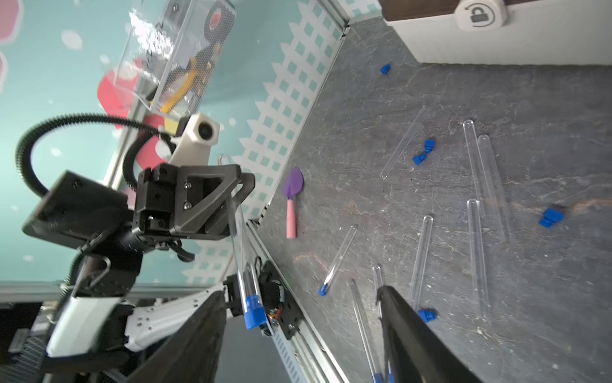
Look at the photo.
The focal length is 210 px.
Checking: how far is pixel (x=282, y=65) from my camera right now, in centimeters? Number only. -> 68.7
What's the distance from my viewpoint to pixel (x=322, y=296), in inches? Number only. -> 18.9
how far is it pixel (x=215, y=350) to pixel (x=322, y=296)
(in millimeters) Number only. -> 442
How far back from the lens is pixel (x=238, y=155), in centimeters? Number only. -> 71.4
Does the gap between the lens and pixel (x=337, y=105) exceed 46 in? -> no
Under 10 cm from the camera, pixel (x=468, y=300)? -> no
